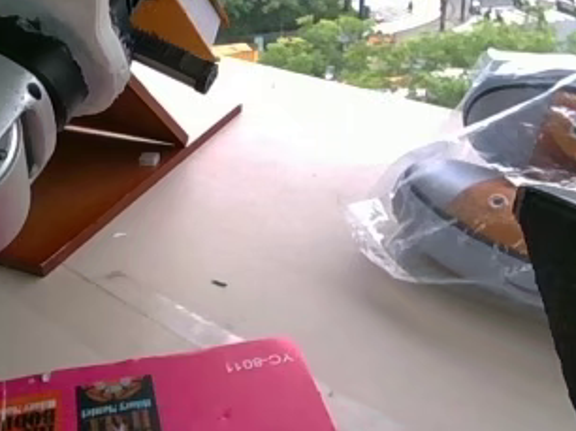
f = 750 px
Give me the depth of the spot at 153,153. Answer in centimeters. 54.1 centimeters
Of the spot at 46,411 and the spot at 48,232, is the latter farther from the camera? yep
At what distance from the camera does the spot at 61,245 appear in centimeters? 43.2 centimeters
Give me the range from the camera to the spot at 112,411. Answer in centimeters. 28.1 centimeters
